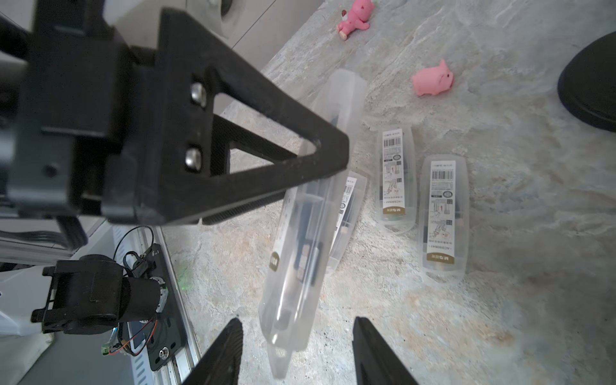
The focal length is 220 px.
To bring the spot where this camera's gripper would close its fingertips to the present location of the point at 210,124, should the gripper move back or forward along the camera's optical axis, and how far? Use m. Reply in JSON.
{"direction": "back", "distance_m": 0.021}

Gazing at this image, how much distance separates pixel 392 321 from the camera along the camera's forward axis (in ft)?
0.787

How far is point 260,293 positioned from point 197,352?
13.0cm

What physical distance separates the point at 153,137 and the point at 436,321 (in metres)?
0.280

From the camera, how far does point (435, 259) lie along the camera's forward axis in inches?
8.98

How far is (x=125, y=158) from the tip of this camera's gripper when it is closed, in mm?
87

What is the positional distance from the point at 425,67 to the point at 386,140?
0.140m

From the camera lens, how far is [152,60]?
0.069 m

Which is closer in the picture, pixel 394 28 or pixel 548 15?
pixel 548 15

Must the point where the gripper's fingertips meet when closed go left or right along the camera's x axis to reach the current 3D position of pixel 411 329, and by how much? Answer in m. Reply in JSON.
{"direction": "right", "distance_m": 0.121}

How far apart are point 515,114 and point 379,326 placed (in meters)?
0.282

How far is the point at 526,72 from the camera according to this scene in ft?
0.865

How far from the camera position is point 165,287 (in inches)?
15.12

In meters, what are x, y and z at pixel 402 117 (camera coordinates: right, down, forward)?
(0.153, -0.118, 0.317)

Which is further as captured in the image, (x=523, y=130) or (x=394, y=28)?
(x=394, y=28)

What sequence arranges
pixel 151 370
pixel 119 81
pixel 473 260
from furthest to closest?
pixel 151 370 → pixel 473 260 → pixel 119 81

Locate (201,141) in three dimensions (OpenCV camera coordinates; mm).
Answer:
(-32, -19, 71)

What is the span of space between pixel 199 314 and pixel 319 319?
203 millimetres

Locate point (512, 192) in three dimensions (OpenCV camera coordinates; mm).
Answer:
(233, -12, 233)

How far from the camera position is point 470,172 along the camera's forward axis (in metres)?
0.257

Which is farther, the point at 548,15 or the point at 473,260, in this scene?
the point at 548,15

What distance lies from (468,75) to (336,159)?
329mm

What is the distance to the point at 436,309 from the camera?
227mm

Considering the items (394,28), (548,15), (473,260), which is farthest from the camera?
(394,28)

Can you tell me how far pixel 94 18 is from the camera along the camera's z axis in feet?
0.214

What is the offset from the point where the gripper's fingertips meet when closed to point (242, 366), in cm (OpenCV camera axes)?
(-7.6, 15.4, 19.6)

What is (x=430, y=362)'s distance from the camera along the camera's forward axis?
0.215 meters
